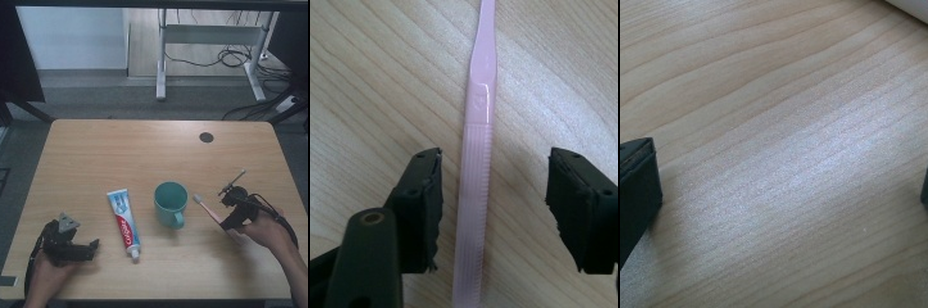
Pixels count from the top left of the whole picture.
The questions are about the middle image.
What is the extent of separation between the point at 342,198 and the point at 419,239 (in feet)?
0.242

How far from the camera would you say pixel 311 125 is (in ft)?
0.422

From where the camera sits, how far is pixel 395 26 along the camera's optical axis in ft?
0.405

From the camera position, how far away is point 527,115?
4.94 inches

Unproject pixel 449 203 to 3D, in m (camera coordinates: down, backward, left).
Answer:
(0.023, -0.130, 0.007)

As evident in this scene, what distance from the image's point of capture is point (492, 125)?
0.126 metres

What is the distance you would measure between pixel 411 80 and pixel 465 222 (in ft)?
0.228

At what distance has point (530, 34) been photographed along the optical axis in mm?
122

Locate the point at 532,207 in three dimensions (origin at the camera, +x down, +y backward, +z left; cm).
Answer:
(2.5, -12.9, -3.2)

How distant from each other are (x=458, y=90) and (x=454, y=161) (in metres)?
0.032

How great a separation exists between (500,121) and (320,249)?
104 mm

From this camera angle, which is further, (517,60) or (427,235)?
(517,60)

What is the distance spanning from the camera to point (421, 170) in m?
0.083

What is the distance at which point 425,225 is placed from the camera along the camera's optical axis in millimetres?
72

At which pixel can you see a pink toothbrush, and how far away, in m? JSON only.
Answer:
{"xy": [476, 167], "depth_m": 0.128}

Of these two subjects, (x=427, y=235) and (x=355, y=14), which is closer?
(x=427, y=235)

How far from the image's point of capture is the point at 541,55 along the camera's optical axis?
4.84 inches
